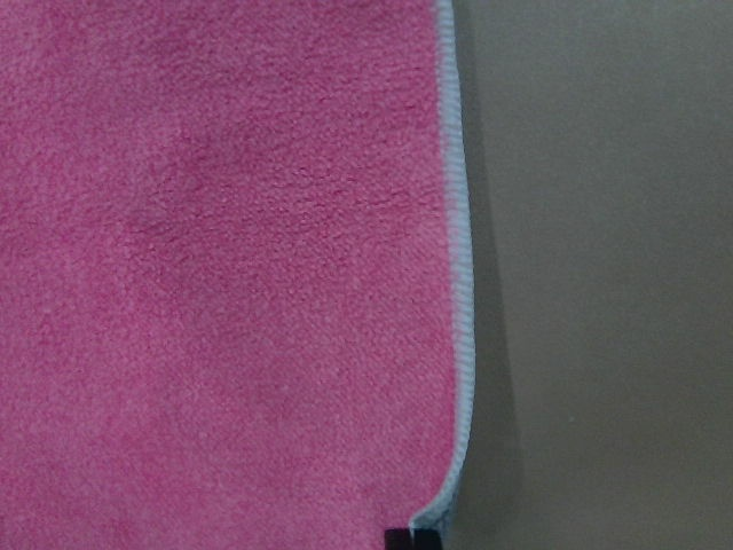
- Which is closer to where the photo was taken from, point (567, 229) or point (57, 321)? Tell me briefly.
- Point (567, 229), I think.
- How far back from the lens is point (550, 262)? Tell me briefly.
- Its depth is about 15.3 centimeters.
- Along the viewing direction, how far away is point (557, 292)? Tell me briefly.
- Looks like 15.3 centimeters.
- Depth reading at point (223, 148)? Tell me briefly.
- Depth: 17.3 centimeters.
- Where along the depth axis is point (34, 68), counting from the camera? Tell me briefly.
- Looks like 18.9 centimeters.
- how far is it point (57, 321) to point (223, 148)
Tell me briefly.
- Somewhere around 9.0 centimeters.
